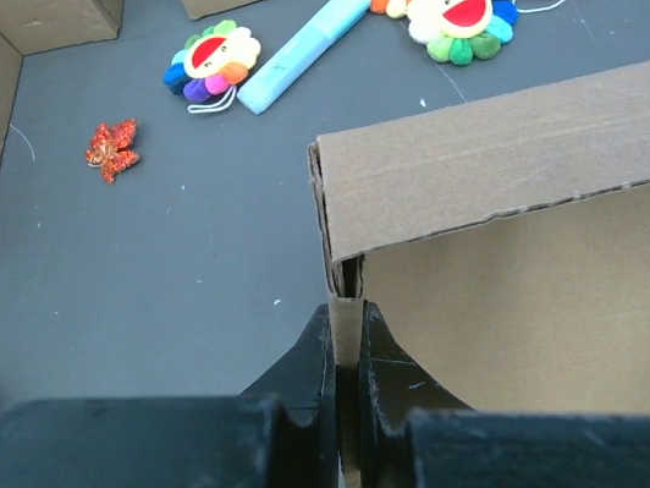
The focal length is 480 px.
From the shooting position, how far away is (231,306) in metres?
0.286

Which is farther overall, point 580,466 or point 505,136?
point 505,136

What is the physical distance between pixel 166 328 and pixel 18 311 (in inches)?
4.14

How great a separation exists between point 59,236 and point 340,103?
210 millimetres

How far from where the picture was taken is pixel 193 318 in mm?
287

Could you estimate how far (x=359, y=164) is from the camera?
0.107 m

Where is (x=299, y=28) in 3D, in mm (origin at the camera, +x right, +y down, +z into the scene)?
(-18, -159, 356)

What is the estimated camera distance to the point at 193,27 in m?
0.378

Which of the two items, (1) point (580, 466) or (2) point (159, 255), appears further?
(2) point (159, 255)

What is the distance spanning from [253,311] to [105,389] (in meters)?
0.098

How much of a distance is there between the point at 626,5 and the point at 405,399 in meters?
0.353

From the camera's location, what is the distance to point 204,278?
0.971 feet

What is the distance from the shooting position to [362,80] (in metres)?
0.329

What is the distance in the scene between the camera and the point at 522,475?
0.030 m

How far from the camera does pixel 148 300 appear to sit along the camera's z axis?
298 mm

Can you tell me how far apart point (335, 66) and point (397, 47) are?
46mm

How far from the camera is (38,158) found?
1.173ft

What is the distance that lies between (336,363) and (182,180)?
25.6 centimetres

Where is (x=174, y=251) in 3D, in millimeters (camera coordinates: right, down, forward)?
(-95, 5, 307)

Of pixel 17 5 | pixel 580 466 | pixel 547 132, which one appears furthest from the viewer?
pixel 17 5

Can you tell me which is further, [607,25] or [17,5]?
[17,5]

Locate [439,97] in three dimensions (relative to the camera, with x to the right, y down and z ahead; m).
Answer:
(0.075, -0.096, 0.312)

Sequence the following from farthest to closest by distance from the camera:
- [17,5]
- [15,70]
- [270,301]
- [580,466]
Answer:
[15,70] > [17,5] > [270,301] > [580,466]
